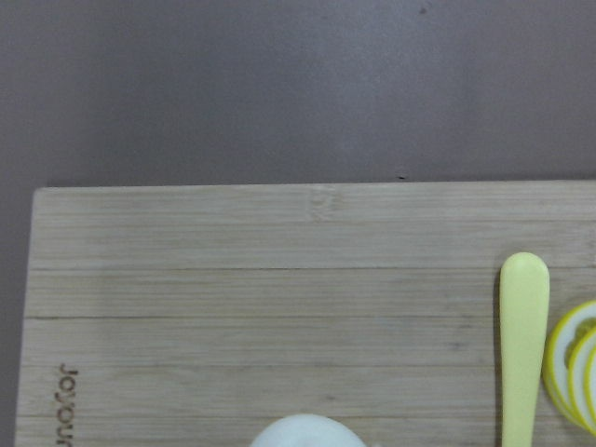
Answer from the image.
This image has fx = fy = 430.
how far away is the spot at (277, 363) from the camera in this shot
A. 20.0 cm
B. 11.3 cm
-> A
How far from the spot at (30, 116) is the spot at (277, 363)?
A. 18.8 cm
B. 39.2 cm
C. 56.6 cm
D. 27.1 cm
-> A
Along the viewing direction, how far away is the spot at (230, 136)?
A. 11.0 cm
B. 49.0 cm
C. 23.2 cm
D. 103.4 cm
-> C
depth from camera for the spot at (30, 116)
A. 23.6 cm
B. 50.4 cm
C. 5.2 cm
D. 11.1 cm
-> A
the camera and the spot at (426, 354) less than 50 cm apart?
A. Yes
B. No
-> A
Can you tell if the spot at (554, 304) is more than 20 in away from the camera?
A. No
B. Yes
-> A
